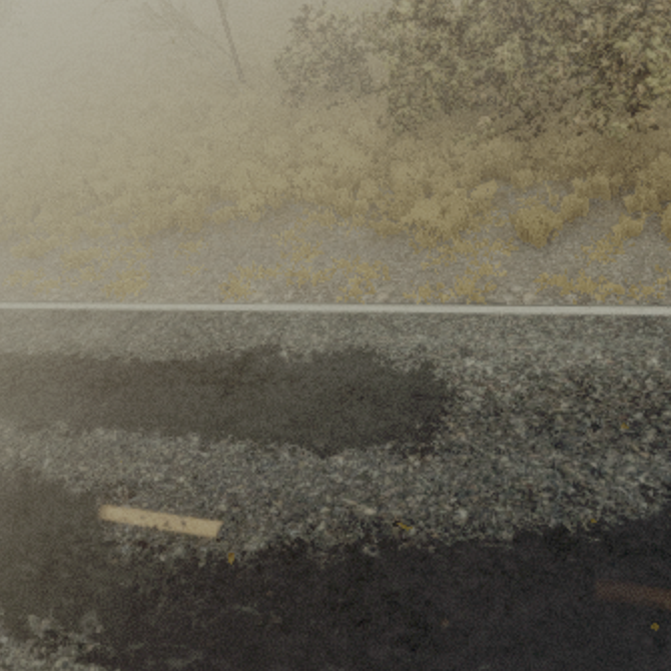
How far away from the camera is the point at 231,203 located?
1256cm

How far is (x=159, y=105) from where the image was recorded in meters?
16.9

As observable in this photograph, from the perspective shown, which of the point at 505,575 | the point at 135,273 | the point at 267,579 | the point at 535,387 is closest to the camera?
the point at 505,575

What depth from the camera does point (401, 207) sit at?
10352 mm

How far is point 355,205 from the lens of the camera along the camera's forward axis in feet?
36.1

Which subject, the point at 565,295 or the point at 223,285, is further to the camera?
the point at 223,285

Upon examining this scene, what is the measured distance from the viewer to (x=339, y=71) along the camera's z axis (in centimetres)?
1498

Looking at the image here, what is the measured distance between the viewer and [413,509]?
20.7 feet

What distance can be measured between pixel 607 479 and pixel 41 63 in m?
26.7

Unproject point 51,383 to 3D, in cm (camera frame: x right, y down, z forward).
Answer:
(-406, 66, 897)

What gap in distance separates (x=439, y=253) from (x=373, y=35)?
4576 mm

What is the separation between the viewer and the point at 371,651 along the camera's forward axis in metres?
5.42

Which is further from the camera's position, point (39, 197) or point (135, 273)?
point (39, 197)

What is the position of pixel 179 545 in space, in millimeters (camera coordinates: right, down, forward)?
(-1592, 2096, 6521)

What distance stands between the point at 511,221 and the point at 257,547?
6304 millimetres

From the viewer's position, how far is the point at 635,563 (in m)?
5.53

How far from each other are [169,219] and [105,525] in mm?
6924

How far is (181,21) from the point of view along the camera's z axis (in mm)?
14406

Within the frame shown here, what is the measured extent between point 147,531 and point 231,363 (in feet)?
8.30

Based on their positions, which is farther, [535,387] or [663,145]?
[663,145]

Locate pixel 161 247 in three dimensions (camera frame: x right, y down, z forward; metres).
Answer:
(-3.28, -1.68, 11.76)

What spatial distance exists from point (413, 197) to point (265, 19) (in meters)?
15.2

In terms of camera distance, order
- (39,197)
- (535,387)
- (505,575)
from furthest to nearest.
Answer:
(39,197), (535,387), (505,575)
